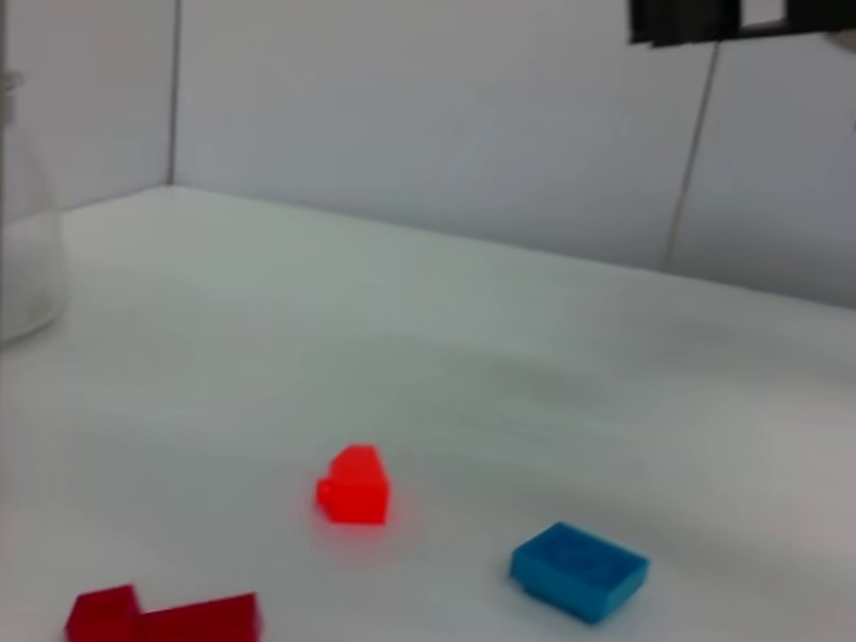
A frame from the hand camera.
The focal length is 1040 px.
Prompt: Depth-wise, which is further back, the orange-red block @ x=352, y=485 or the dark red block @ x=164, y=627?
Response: The orange-red block.

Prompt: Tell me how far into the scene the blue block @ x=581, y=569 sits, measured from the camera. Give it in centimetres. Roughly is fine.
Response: 31 cm.

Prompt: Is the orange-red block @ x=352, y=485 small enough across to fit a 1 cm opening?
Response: Nope.

